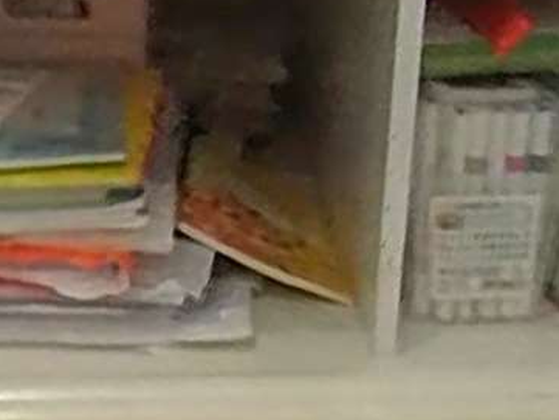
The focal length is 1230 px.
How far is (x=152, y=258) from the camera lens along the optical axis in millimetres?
775

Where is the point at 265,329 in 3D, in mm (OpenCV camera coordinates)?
(-9, 81, 830)

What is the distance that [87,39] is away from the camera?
100.5cm

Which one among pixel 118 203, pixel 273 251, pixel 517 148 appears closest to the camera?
pixel 118 203

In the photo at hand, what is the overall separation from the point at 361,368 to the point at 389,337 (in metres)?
0.027

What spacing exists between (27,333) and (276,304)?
178 mm

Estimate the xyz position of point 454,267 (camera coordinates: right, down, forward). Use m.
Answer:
(0.118, 0.039, 0.833)

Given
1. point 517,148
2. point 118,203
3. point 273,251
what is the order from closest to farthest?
point 118,203, point 517,148, point 273,251

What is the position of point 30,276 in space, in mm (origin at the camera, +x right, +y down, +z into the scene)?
(-158, 42, 775)

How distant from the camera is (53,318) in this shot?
30.83 inches

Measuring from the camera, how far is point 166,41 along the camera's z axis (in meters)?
1.202

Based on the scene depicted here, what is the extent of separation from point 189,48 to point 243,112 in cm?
8.3

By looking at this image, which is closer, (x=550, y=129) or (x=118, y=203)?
(x=118, y=203)

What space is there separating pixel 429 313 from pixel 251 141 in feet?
1.433

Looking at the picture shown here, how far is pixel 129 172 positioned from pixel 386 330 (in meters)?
0.193

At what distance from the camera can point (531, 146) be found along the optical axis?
2.669 feet

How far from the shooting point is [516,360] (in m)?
0.808

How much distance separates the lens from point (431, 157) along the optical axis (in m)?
0.829

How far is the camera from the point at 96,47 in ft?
3.305

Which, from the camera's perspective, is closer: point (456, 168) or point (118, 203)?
point (118, 203)

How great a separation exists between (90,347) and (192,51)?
480mm

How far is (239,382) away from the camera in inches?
30.56

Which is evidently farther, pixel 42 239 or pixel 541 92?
pixel 541 92
